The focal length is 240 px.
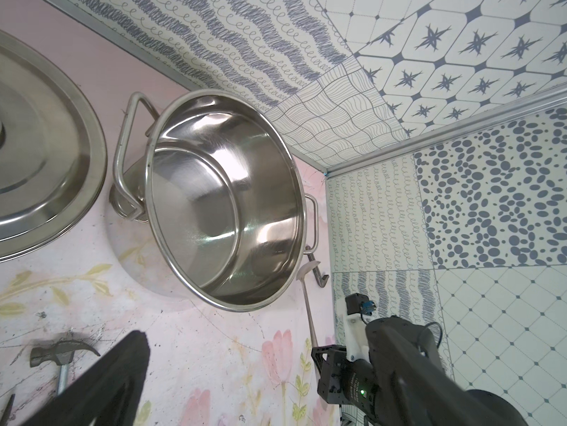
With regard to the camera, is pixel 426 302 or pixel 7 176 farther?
pixel 426 302

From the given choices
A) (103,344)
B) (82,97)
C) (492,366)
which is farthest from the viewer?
(492,366)

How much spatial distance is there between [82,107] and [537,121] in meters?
0.91

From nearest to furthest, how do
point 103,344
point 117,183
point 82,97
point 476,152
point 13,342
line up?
point 117,183 → point 13,342 → point 103,344 → point 82,97 → point 476,152

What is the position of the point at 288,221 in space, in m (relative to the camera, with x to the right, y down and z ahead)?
(0.007, 0.014, 0.415)

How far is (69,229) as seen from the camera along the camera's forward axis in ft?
0.92

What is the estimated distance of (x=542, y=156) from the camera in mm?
583

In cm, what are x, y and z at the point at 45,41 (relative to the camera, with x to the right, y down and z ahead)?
(-32.6, -21.9, 29.1)

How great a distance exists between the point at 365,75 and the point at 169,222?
0.47 m

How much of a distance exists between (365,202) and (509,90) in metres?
0.41

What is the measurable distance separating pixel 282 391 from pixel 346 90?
63.2cm

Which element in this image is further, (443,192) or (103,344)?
(443,192)

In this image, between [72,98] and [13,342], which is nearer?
[13,342]

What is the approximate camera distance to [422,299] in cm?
67.5

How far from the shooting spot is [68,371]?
0.842 feet

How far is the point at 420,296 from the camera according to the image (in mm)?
679

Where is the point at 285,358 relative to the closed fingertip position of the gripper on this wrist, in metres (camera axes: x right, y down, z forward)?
(0.010, 0.258, 0.451)

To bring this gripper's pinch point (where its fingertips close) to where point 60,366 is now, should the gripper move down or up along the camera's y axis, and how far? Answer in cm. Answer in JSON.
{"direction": "down", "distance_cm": 11.4}

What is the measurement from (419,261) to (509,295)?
6.90 inches

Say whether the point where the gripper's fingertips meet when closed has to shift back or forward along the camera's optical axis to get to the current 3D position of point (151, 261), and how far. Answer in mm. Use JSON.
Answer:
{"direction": "forward", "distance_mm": 249}

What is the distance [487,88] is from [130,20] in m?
0.73

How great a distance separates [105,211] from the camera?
12.37 inches

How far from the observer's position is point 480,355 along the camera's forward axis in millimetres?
585

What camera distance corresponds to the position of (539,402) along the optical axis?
0.52 m

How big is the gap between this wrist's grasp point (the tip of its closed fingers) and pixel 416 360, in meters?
0.05

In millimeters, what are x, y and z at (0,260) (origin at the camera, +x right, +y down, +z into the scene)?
(-307, 48, 230)

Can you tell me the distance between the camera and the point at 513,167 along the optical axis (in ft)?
2.00
